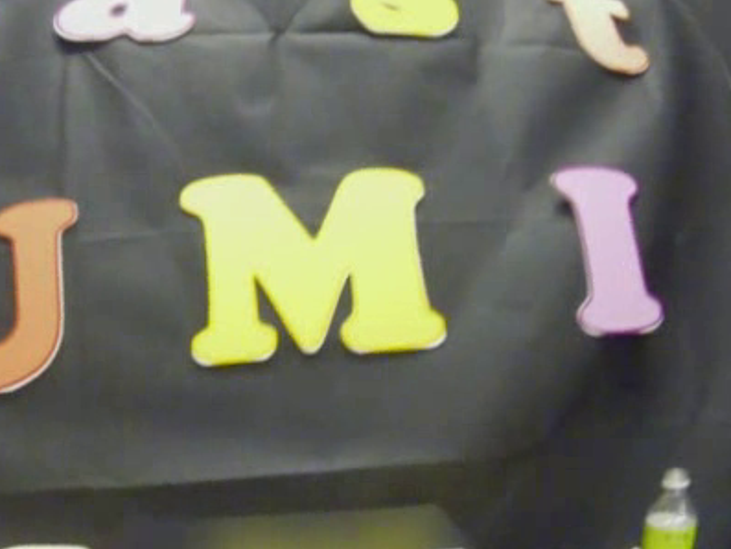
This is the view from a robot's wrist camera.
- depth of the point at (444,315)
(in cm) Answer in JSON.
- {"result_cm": 83.3}
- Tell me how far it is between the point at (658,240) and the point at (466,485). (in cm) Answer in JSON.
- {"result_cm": 55.4}
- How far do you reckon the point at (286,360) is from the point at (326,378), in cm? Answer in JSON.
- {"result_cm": 6.0}
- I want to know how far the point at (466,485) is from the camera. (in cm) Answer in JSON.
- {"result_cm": 76.1}
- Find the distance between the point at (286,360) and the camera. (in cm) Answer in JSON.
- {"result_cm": 77.7}
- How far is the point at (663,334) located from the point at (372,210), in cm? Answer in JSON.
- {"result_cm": 50.2}
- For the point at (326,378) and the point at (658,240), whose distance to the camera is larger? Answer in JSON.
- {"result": "point at (658,240)"}
